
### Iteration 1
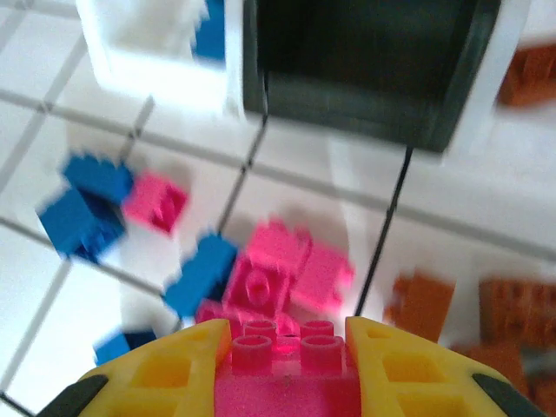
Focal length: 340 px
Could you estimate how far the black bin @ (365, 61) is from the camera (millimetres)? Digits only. 238

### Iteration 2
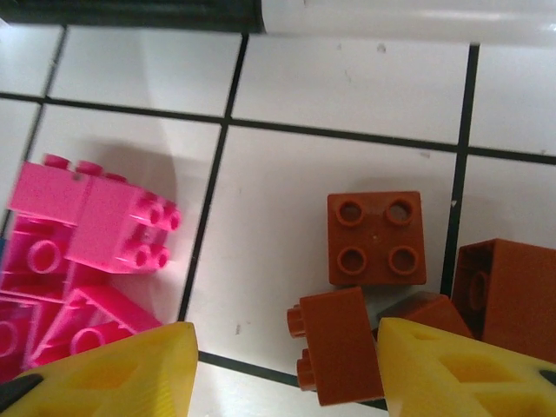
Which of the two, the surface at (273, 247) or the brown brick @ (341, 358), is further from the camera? surface at (273, 247)
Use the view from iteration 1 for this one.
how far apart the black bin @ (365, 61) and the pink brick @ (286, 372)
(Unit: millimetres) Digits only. 224
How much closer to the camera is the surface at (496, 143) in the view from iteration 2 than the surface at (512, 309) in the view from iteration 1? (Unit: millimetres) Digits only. 29

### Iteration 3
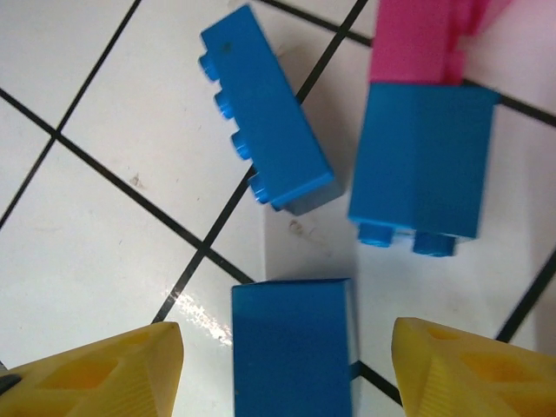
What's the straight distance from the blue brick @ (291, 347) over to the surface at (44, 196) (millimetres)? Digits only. 142

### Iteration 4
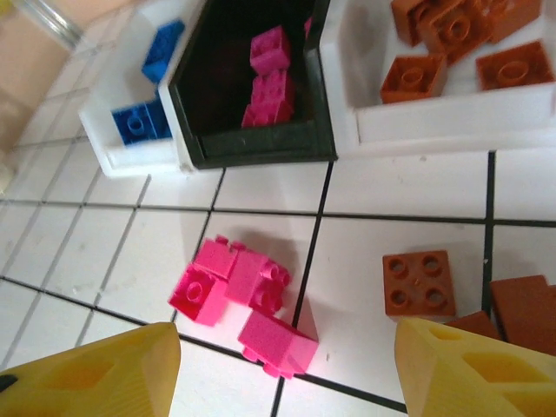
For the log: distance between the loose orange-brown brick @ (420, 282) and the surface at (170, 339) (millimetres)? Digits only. 126
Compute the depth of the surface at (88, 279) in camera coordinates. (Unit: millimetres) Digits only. 328
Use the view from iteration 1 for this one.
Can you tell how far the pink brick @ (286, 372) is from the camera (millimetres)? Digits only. 74
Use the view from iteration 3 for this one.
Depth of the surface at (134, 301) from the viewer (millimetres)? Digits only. 140
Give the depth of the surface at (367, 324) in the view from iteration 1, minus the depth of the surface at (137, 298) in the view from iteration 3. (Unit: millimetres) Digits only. -56
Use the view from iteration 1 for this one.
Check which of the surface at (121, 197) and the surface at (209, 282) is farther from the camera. surface at (121, 197)
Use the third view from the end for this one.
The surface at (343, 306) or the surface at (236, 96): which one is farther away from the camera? surface at (236, 96)
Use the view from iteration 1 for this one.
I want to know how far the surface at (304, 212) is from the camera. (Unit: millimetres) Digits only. 220
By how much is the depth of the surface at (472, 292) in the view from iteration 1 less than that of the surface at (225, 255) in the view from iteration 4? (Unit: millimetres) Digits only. 32
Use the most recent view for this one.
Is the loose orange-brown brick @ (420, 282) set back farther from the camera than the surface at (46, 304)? Nope
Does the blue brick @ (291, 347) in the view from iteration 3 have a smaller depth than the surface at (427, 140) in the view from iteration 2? Yep
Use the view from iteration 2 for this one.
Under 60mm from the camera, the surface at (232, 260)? Nope
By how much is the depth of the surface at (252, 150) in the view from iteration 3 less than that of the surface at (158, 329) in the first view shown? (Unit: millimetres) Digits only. 116
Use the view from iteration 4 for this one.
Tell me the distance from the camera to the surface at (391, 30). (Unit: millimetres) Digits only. 268
